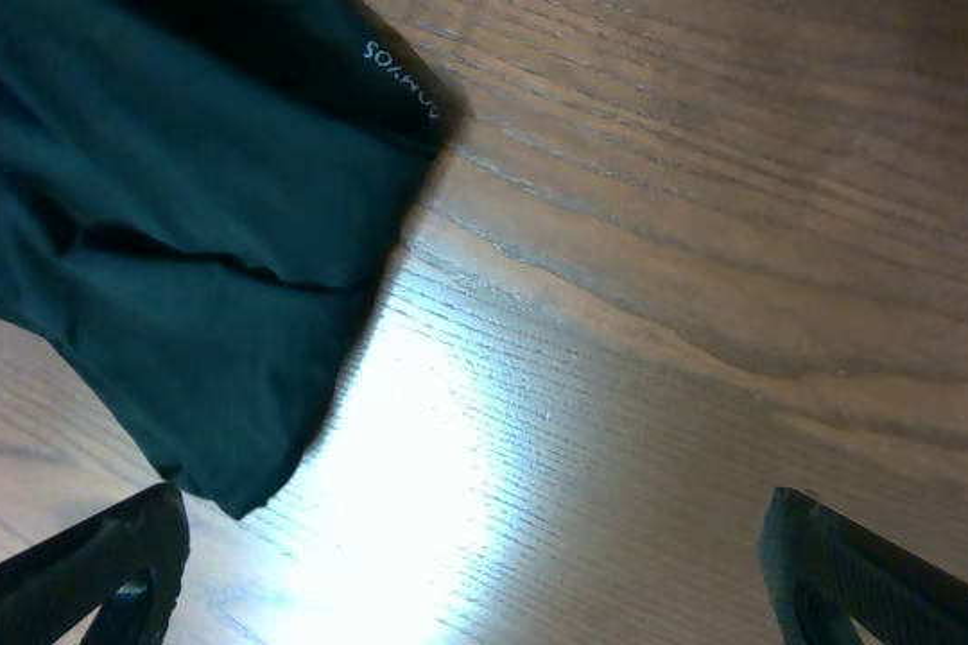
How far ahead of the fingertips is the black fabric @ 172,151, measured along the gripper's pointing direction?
roughly 0.179 m

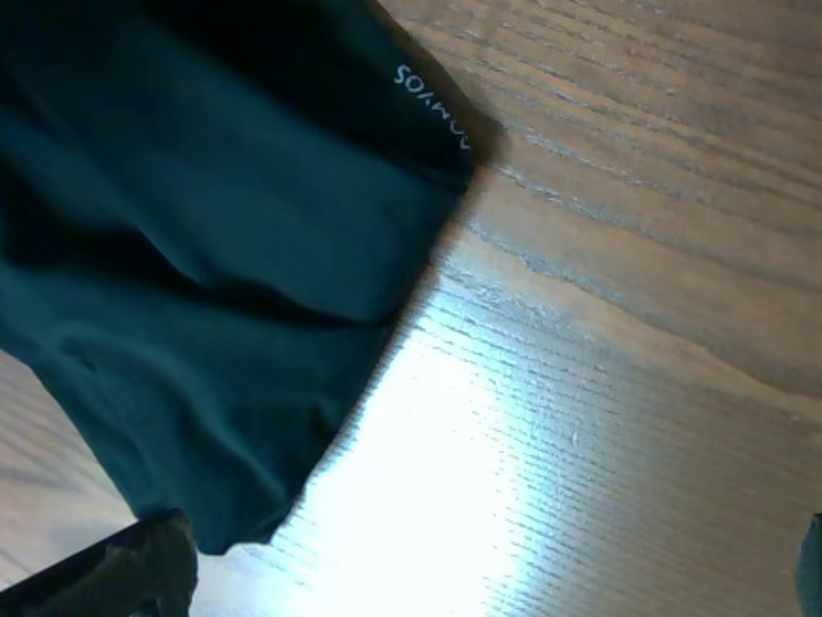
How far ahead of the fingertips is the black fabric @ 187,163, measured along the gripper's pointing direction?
roughly 0.179 m

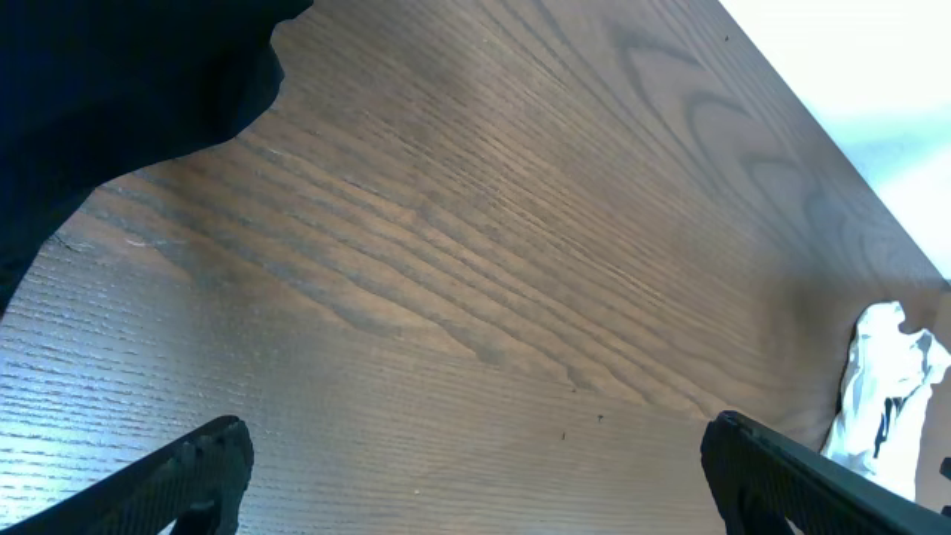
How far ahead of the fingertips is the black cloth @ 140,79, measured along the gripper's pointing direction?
roughly 0.066 m

